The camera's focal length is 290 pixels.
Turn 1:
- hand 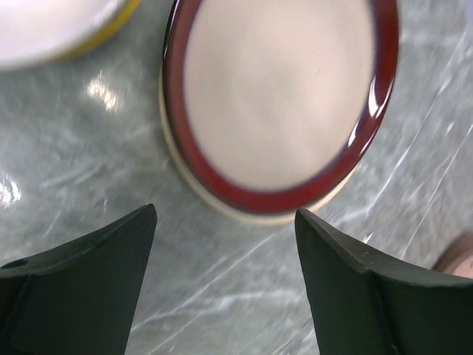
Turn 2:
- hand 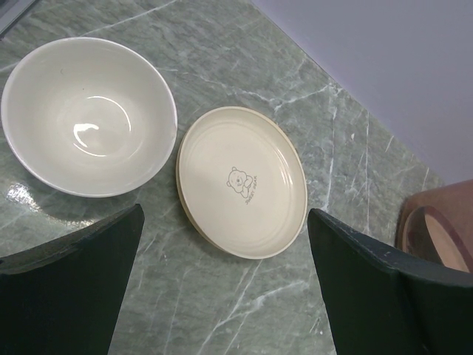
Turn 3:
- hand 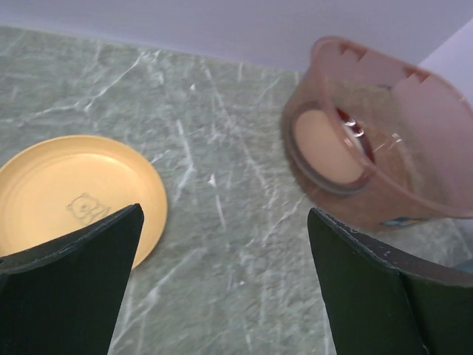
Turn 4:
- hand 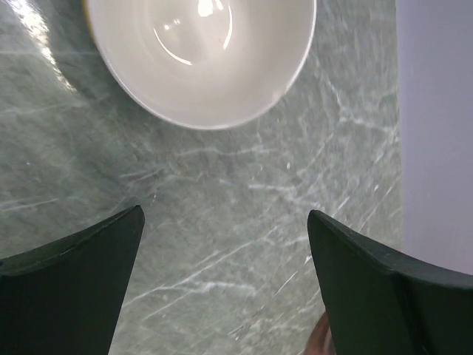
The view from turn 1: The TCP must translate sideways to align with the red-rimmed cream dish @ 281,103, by 4 cm right.
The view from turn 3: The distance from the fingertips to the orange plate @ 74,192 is 30 cm.
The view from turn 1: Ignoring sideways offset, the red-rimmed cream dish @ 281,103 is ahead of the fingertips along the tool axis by 11 cm.
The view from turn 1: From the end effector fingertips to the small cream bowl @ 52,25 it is 10 cm.
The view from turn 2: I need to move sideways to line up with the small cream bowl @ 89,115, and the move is 13 cm left.
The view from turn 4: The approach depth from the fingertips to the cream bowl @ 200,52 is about 11 cm.
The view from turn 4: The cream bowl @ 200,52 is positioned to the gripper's left.
